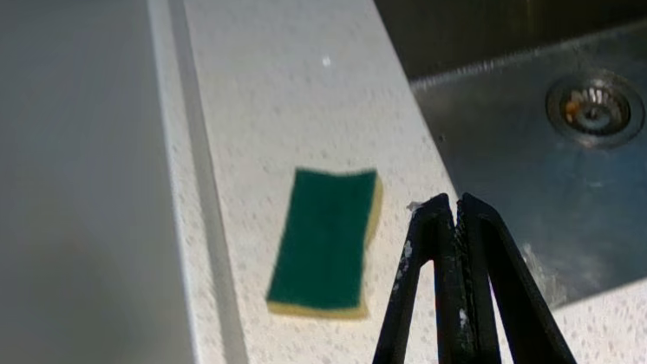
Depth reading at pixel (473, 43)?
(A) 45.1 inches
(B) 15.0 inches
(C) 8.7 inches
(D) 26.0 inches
(D)
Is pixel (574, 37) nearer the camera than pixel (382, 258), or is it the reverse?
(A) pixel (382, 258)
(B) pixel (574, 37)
(A)
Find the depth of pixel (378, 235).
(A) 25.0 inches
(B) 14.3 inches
(B)
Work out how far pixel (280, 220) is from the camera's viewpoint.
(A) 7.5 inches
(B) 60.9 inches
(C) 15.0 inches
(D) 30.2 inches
(C)
